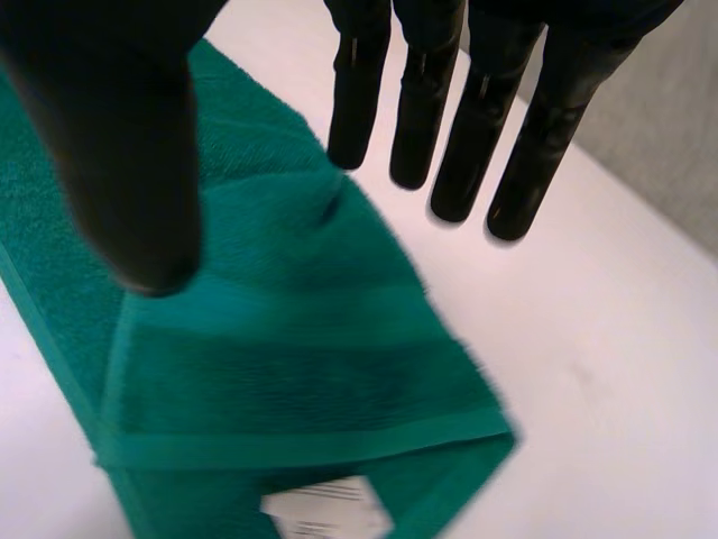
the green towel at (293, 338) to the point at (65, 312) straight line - 11.2 centimetres.
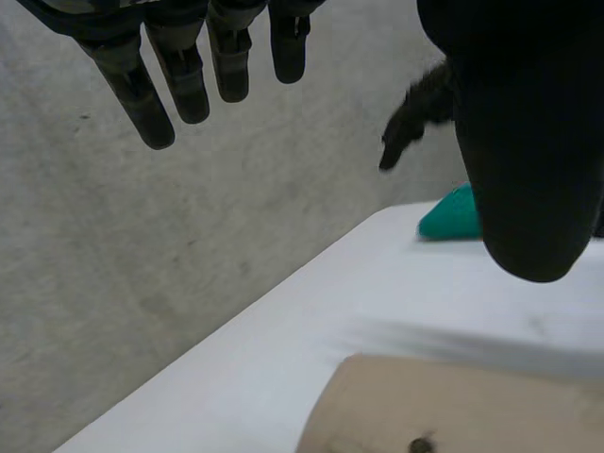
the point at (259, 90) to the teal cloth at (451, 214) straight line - 46.5 centimetres.
